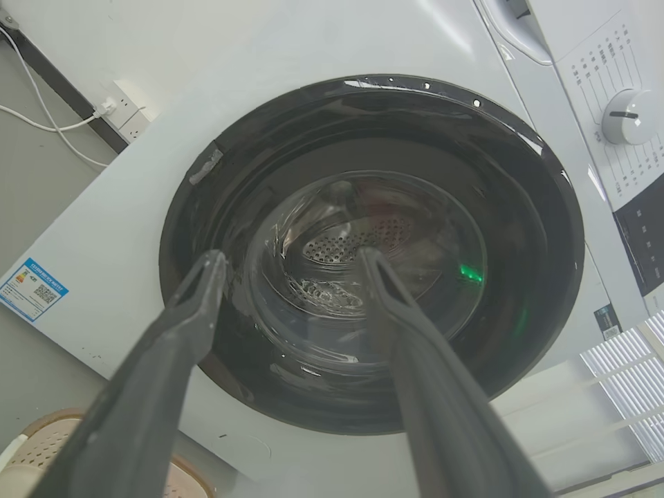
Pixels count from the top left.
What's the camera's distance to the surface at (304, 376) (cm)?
50.1 cm
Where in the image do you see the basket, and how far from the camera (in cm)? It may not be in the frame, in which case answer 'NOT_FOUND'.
(39, 443), 35.9 cm
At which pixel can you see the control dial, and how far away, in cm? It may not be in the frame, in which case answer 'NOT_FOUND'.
(625, 117), 37.4 cm
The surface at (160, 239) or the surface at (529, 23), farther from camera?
the surface at (160, 239)
